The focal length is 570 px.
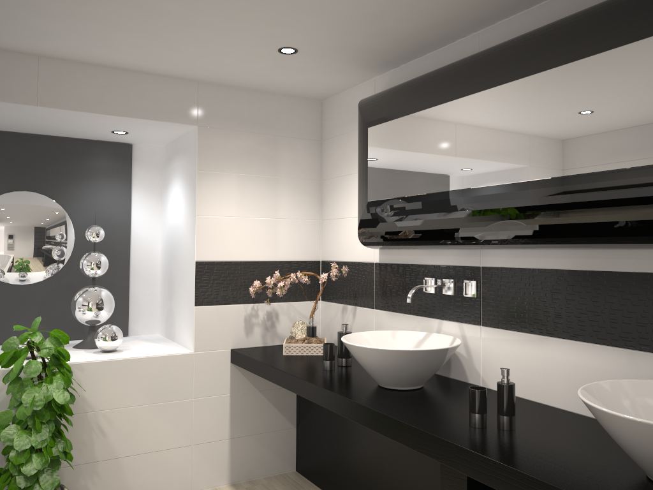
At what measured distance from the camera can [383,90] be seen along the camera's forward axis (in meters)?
3.08

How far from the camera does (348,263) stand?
3640mm

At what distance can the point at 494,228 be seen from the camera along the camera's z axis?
231cm

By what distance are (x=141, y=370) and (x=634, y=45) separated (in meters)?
2.92

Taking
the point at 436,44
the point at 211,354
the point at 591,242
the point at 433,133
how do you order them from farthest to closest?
the point at 211,354 > the point at 436,44 > the point at 433,133 > the point at 591,242

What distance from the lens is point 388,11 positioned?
2.49m

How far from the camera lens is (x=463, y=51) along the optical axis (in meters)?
2.79

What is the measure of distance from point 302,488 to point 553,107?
8.88ft

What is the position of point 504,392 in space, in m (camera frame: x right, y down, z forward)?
(0.63, 0.58, 1.99)

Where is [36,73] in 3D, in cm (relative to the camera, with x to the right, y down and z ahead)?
(-158, -83, 307)

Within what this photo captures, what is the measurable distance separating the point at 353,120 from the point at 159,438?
227 centimetres

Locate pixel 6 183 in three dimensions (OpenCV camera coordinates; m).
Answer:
(-2.10, -0.28, 3.70)

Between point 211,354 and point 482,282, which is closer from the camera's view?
point 482,282

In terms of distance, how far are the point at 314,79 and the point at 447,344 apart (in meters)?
1.79

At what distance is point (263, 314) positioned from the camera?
146 inches

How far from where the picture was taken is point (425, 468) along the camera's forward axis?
2.67 metres

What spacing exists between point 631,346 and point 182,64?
263 cm

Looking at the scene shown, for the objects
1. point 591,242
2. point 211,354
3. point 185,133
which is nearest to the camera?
point 591,242

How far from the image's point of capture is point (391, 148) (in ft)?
9.34

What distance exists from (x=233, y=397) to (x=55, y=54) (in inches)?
88.8

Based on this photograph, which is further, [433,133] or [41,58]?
[41,58]

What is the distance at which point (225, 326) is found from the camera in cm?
357

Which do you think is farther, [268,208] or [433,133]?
[268,208]
